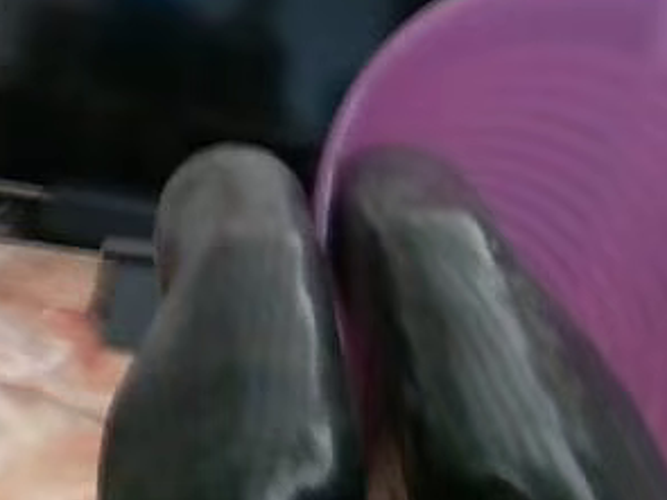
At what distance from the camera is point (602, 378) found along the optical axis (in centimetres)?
6.8

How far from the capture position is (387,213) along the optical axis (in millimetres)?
81

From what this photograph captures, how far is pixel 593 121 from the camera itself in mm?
123

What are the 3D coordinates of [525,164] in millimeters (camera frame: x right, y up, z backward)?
(25, 12, -127)

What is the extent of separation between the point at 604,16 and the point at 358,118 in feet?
0.11

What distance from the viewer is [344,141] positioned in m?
0.10

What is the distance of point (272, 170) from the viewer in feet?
0.29

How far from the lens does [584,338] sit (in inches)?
2.79

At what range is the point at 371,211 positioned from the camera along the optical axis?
8.3 centimetres

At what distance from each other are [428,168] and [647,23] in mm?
42

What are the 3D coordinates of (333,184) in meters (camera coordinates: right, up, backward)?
(0.000, 0.007, -0.094)

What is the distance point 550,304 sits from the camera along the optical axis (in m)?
0.07

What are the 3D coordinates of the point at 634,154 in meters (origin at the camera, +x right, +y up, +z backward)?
(0.039, 0.013, -0.127)

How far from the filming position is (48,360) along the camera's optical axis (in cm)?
63.8
